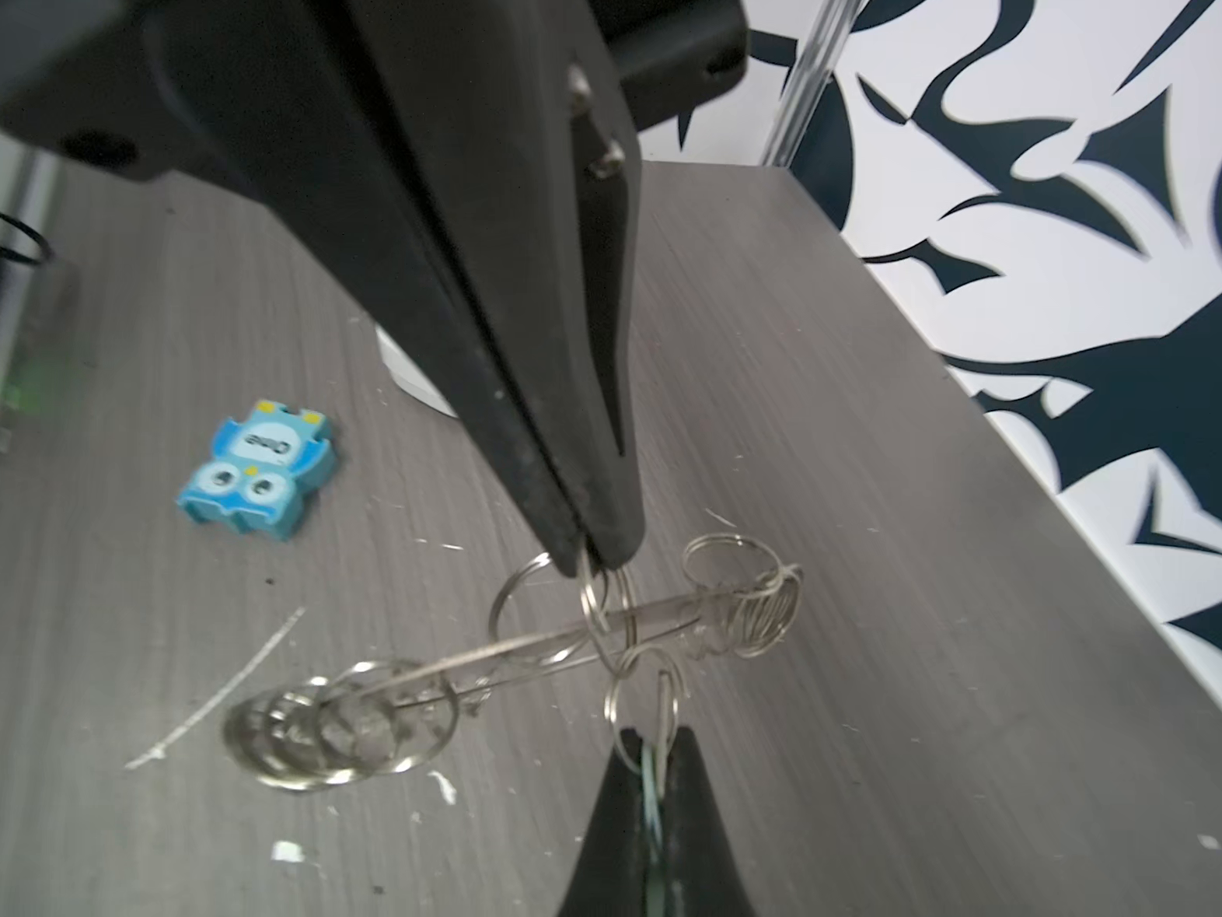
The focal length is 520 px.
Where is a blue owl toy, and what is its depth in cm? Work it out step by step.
Pixel: (275, 455)
Edges: (213, 440), (304, 495)
Size in pixels = sqrt((304 - 213)**2 + (495 - 440)**2) = 106 px
Real size ~ 5.5 cm
Depth = focal length * real size / size in pixels = 520 * 5.5 / 106 = 27.0 cm
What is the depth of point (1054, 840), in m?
0.302
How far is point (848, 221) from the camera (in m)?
0.667
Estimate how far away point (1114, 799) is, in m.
0.326
